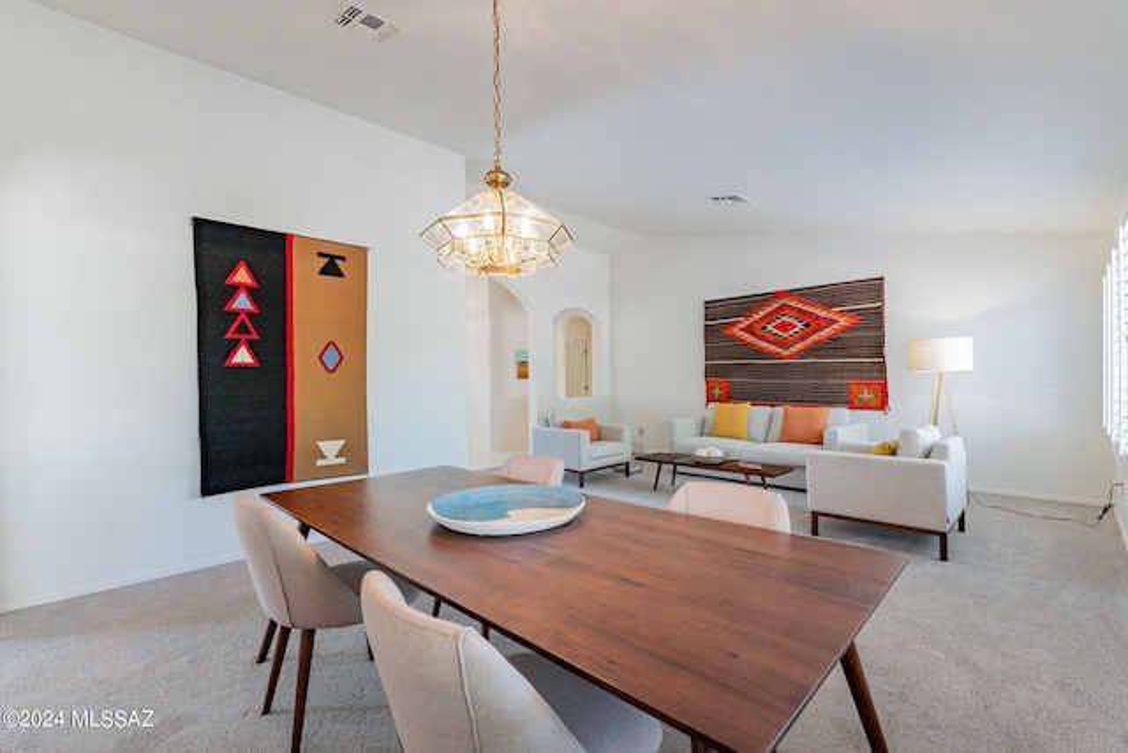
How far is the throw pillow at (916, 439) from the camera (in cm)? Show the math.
Edges: (898, 439), (941, 439)
Physical size ≈ 28.1 cm
Size in pixels = 941 - 898 = 43 px
Focal length ≈ 530 px
Depth = focal length * physical size / size in pixels = 530 * 28.1 / 43 = 346.3 cm
